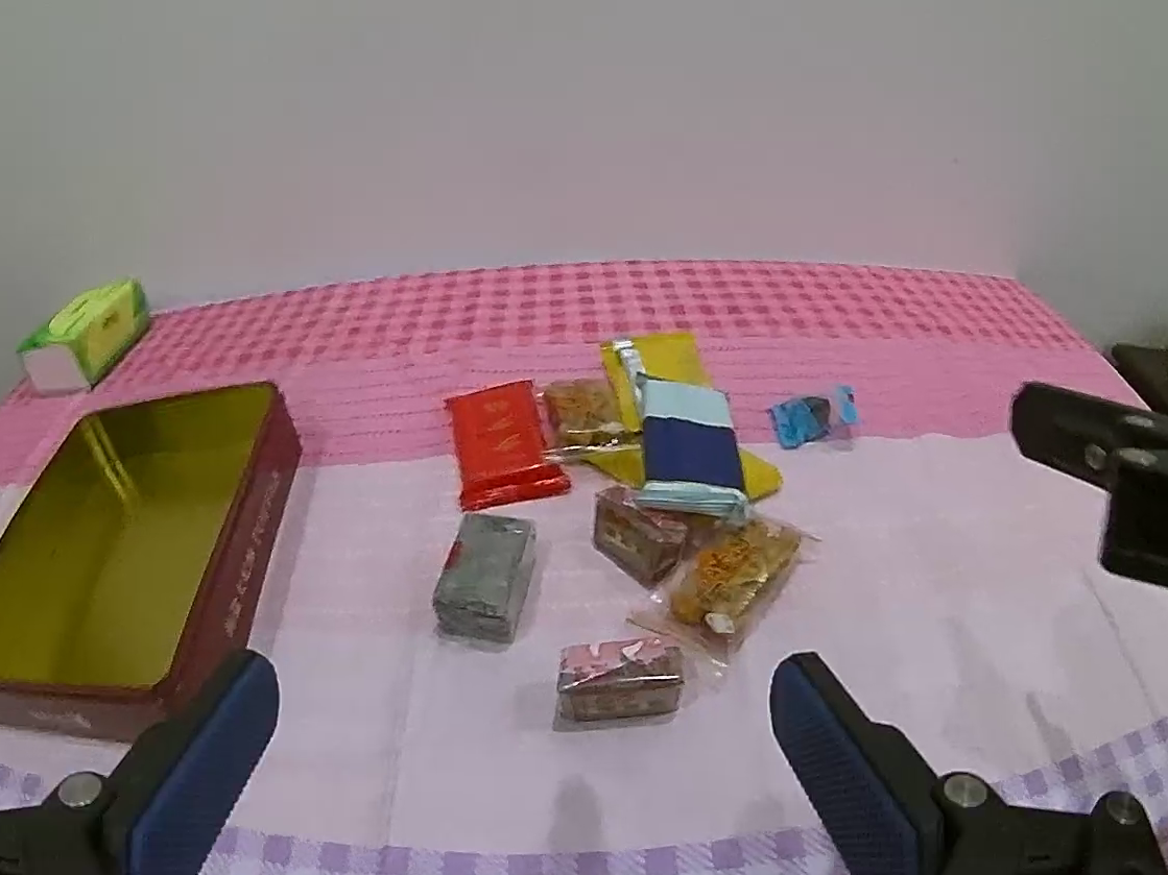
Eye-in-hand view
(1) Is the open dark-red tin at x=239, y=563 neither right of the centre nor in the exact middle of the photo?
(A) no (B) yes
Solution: B
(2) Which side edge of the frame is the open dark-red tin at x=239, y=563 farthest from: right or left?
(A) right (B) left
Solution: A
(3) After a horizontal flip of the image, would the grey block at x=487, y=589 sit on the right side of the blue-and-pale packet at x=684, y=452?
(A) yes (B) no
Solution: A
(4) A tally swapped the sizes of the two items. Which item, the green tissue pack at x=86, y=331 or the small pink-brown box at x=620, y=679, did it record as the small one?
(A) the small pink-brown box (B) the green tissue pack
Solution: B
